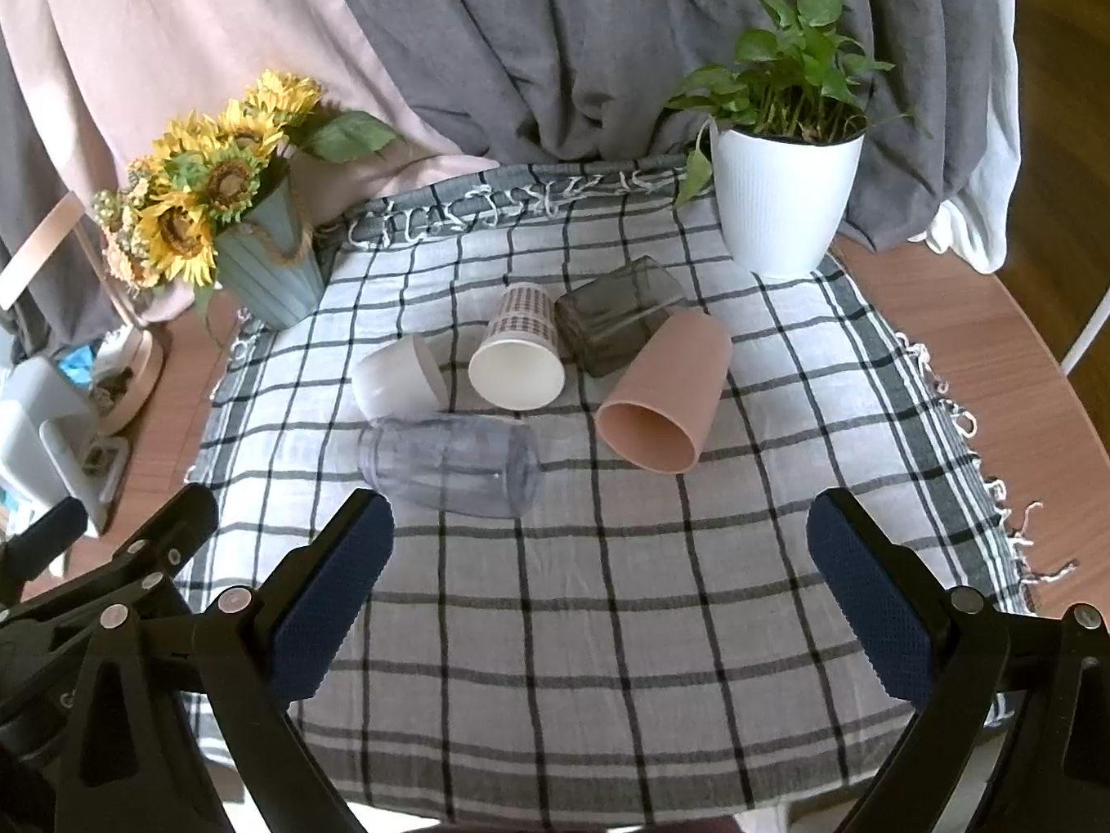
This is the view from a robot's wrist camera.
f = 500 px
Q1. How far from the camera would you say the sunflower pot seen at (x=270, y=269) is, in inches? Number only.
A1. 17.9

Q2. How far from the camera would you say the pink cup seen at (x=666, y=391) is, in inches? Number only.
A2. 12.5

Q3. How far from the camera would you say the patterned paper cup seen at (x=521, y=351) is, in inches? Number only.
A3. 14.4

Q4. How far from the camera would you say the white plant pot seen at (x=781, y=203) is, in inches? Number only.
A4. 15.6

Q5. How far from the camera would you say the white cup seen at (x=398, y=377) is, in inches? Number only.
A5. 14.5

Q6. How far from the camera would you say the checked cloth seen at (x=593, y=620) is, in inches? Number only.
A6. 11.3

